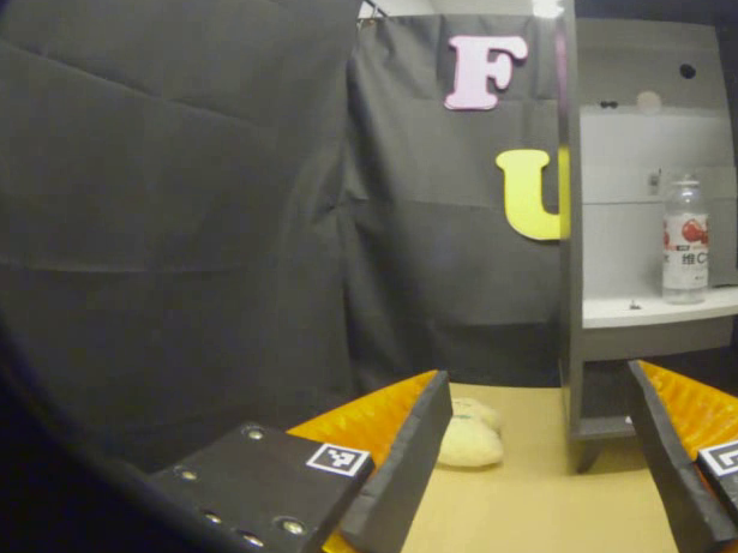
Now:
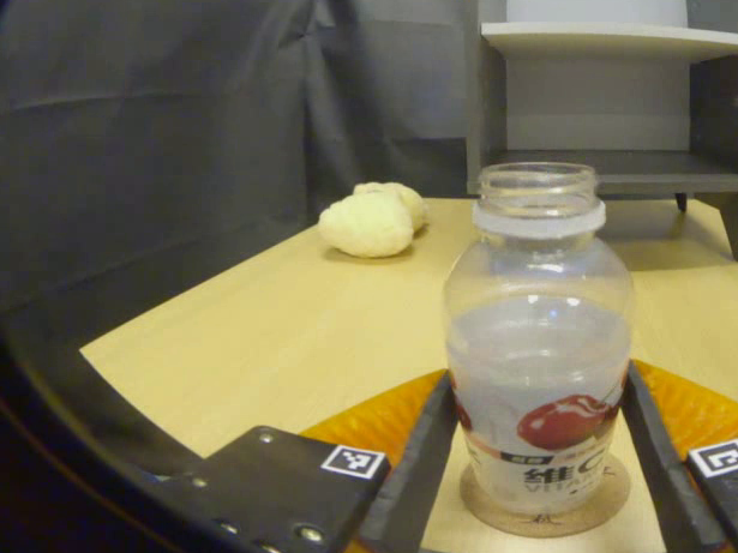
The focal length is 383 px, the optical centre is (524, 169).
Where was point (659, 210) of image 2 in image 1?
hidden
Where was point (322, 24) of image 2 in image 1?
[353, 195]
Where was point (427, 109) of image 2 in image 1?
[470, 292]
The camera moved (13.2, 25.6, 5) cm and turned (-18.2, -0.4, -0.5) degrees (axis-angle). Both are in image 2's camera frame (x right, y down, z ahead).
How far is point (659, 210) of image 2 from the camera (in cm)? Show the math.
In image 1: hidden, so can't triangulate
Depth ≈ 77.4 cm
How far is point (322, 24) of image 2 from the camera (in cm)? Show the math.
In image 1: (353, 195)
Lens distortion: too large to triangulate
Depth ≈ 104.6 cm
